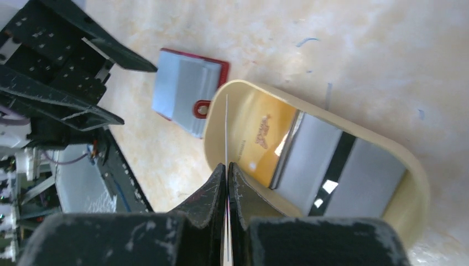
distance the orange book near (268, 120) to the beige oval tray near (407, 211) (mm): 129
